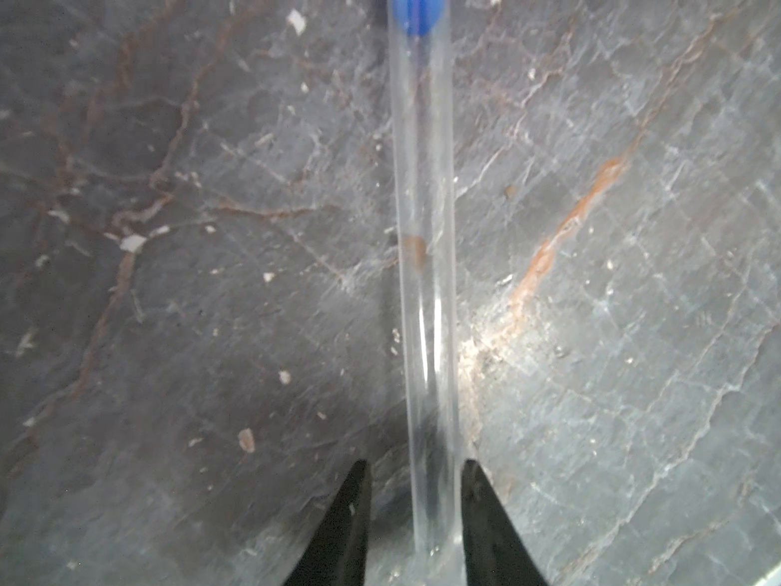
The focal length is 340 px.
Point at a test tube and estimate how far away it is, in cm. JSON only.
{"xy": [419, 19], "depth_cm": 8.6}
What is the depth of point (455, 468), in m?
0.102
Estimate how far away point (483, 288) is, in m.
0.097
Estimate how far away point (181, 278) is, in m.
0.083
